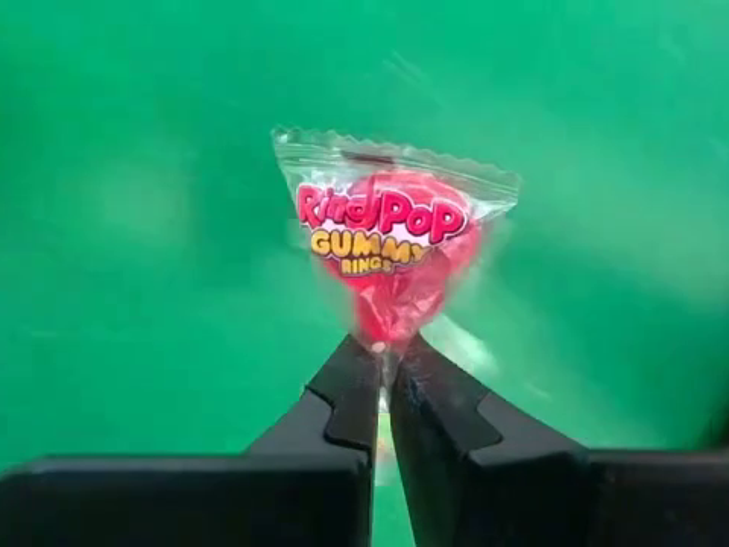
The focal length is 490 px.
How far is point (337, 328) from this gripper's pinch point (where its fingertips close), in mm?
92

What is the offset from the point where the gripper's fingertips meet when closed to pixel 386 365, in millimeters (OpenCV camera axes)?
(-2, -1, -19)

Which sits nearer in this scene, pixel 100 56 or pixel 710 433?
pixel 100 56

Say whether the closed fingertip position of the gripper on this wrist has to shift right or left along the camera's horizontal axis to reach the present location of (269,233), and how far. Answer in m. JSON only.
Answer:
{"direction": "left", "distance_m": 0.043}

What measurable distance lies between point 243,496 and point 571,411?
209mm

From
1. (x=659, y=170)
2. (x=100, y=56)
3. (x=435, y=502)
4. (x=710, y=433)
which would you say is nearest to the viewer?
(x=435, y=502)

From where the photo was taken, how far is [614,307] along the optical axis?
0.672ft

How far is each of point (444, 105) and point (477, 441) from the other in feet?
0.483

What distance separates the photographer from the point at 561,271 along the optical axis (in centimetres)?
20.0

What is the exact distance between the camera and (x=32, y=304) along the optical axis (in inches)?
7.55

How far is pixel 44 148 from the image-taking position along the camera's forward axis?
0.178 meters

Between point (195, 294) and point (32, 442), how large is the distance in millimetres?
101

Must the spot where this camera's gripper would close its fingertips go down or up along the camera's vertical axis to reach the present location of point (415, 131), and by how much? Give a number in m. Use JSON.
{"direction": "up", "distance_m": 0.071}

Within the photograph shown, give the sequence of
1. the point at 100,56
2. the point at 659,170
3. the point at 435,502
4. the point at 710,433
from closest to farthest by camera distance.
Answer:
1. the point at 435,502
2. the point at 100,56
3. the point at 659,170
4. the point at 710,433

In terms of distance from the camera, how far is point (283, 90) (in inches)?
7.00

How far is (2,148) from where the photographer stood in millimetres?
178

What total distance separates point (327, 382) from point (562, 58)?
160mm

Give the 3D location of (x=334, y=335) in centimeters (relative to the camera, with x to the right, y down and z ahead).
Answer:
(-1.2, 2.5, 20.1)

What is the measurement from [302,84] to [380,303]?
112 millimetres

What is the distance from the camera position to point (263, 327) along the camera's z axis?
0.649 feet

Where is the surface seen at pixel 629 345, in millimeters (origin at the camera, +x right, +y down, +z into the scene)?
(110, 30, 209)

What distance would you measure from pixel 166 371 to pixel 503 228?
148 millimetres

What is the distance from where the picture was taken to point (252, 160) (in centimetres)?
18.3

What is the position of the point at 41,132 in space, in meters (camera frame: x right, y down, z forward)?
(-0.120, -0.052, 0.177)

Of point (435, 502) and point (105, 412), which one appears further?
point (105, 412)

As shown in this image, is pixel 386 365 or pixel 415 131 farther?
pixel 415 131

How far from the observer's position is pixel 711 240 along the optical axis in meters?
0.200
